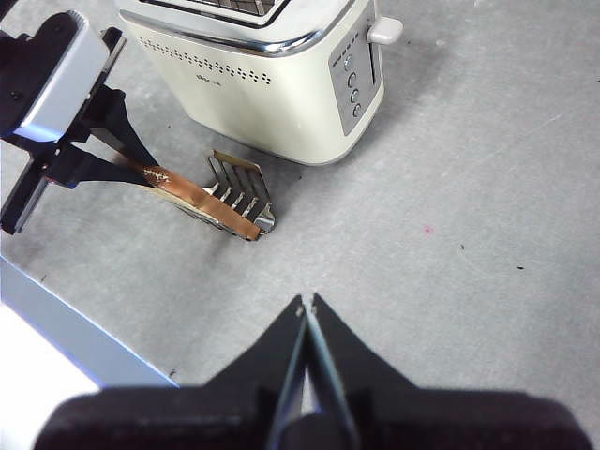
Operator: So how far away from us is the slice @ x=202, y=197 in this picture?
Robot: 36.8 cm
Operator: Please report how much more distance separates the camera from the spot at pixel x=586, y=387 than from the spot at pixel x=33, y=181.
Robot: 5.4 cm
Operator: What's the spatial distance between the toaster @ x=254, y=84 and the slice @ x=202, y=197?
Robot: 11.3 cm
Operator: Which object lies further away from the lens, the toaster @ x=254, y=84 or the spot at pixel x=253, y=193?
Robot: The spot at pixel x=253, y=193
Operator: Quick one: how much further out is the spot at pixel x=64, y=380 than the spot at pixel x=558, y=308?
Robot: 7.0 cm
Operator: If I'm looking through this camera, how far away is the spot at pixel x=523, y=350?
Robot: 36.0 cm
